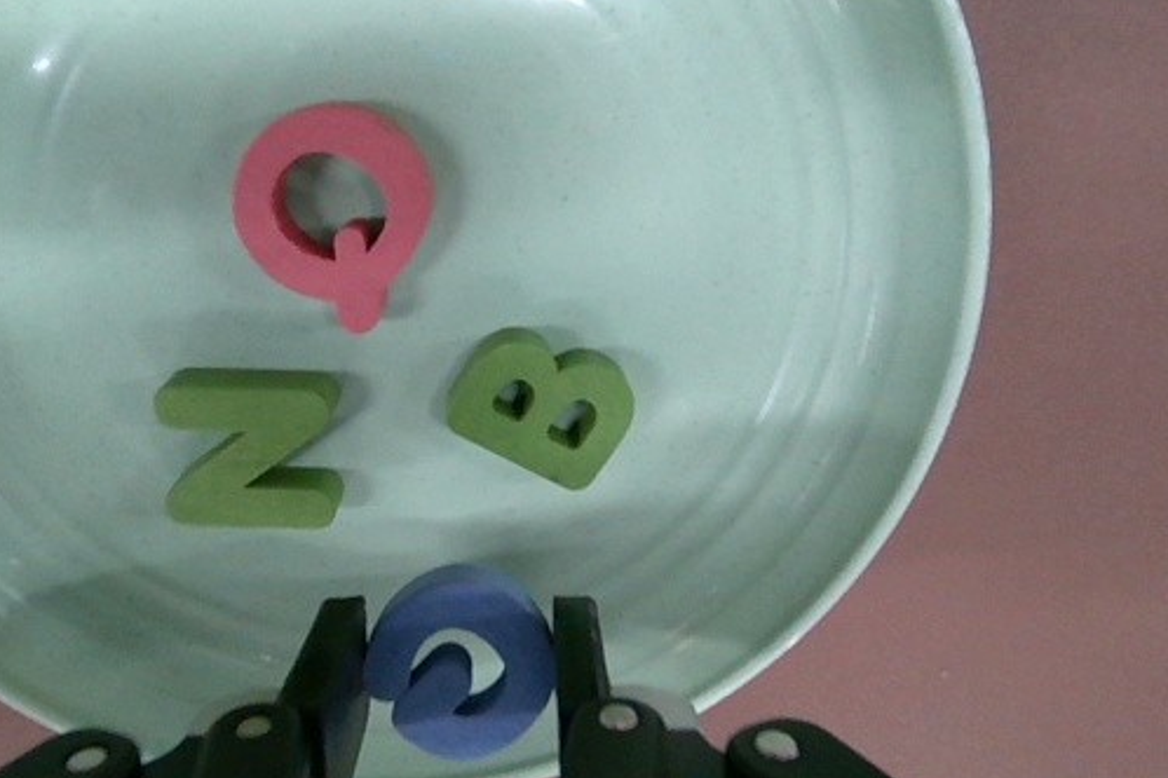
Q: In the real world, how wide is the blue letter (centimetres)?
A: approx. 3.0 centimeters
Q: Judging from the image, how far is the blue letter at [456, 664] from the green plate at [791, 31] (centimetres)?
A: approx. 11.6 centimeters
Q: What's the range from the camera to the blue letter (centimetres)?
A: approx. 15.0 centimeters
